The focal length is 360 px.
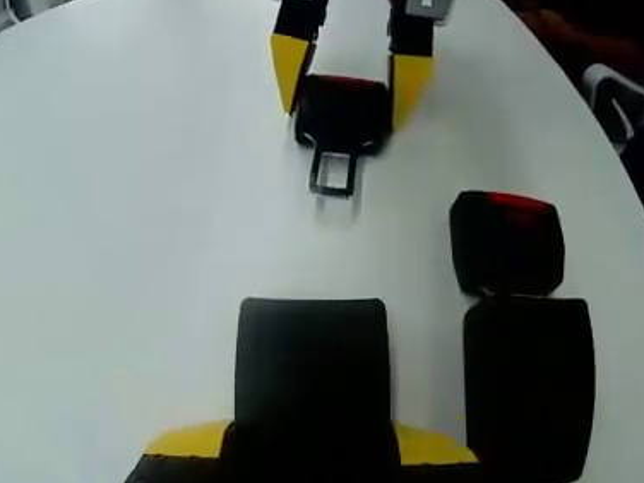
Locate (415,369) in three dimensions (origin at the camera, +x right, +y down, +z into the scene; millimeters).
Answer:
(38, 51, 135)

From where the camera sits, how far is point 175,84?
237 millimetres

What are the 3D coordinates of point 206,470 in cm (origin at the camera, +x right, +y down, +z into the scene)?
(-2.7, 5.5, 7.2)

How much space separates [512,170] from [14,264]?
30.3 centimetres

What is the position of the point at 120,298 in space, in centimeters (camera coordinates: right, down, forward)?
(-9.2, 2.6, 14.6)

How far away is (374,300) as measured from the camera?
112mm

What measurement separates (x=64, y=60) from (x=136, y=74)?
0.143 metres

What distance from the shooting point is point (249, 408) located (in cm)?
9.4

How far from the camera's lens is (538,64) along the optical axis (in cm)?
29.0

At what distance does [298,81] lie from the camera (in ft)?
0.621

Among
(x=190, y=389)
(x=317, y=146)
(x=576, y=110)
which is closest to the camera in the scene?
(x=190, y=389)

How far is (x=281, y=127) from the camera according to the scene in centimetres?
20.9

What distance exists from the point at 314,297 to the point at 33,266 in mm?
155

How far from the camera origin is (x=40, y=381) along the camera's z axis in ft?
0.398

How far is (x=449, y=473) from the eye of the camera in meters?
0.071

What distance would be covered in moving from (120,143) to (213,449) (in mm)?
198

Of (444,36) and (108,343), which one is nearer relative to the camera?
(108,343)

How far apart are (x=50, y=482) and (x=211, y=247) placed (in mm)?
137

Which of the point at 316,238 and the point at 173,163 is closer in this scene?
the point at 316,238

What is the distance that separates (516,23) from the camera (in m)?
0.355

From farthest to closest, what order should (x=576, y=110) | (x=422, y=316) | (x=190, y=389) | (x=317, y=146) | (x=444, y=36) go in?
(x=444, y=36)
(x=576, y=110)
(x=317, y=146)
(x=422, y=316)
(x=190, y=389)

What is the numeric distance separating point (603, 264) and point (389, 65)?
0.169 metres

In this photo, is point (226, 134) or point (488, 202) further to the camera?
point (226, 134)
